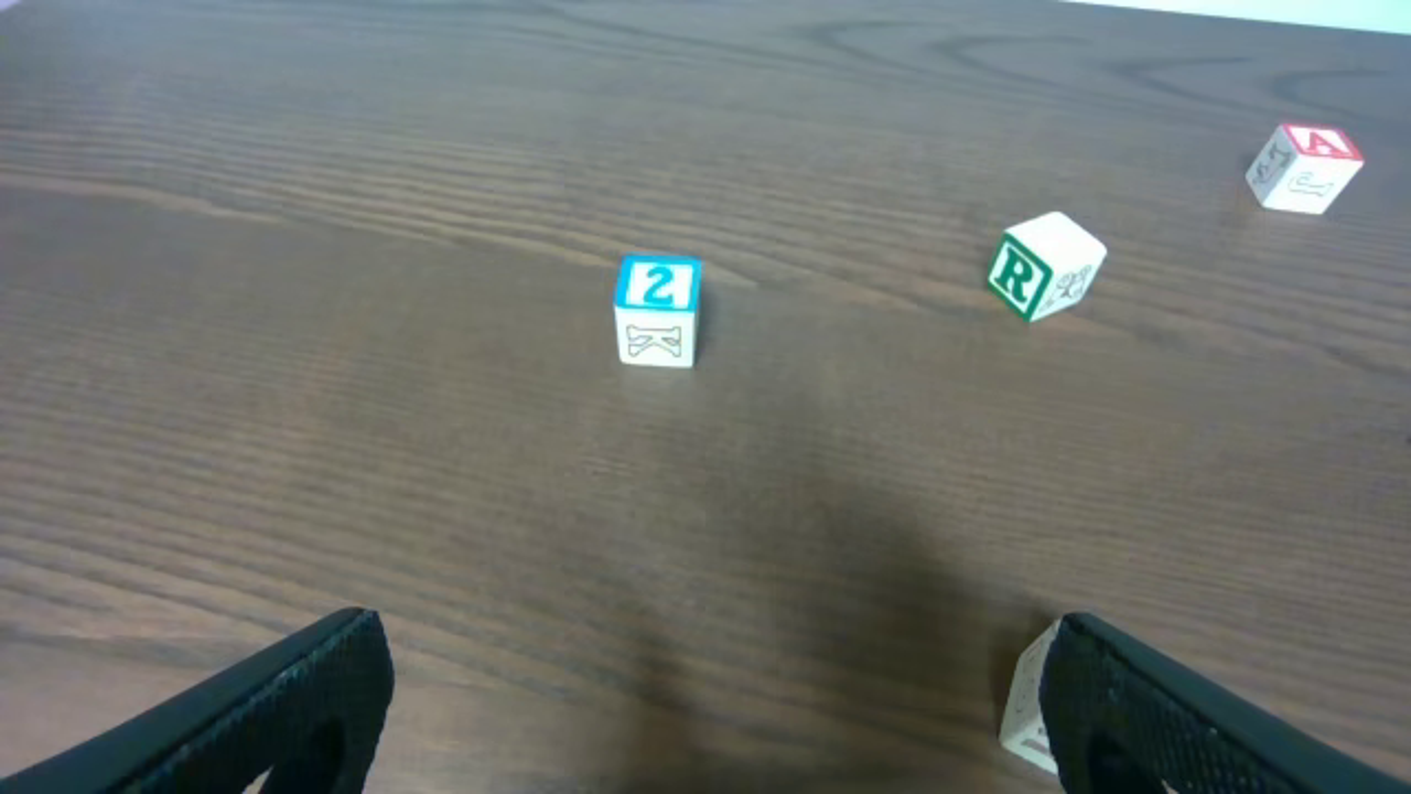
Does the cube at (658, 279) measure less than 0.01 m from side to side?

nope

